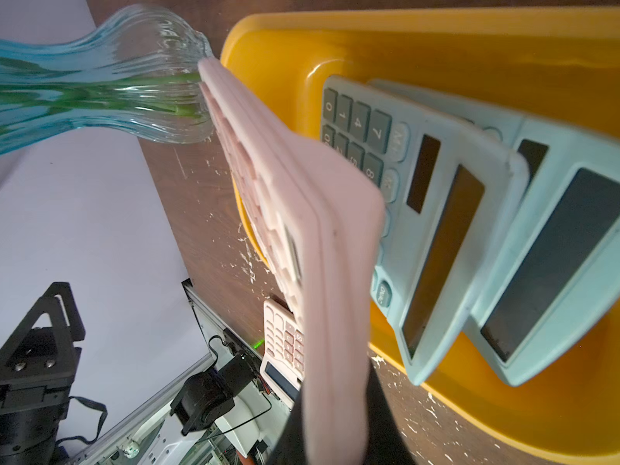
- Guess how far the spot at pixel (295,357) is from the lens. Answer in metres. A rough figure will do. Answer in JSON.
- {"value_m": 0.38}
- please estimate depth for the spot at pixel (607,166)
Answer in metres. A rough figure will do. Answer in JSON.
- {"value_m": 0.08}
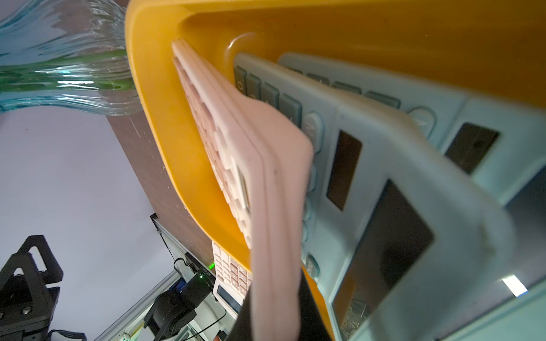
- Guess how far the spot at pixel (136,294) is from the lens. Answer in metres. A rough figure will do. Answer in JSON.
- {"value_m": 0.76}
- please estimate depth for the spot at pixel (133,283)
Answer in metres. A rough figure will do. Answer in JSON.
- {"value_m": 0.74}
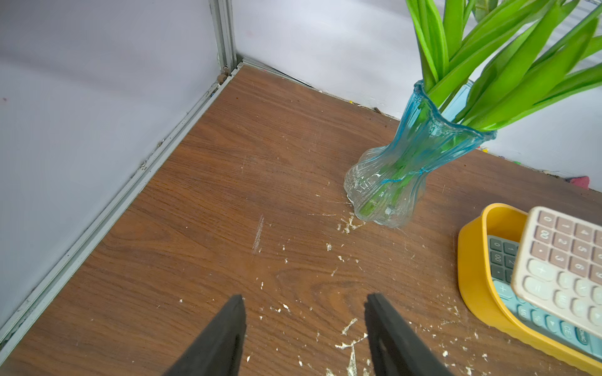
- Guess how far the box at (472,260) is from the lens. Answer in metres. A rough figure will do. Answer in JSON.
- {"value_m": 0.29}
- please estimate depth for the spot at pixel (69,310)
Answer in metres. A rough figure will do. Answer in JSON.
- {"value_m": 0.23}
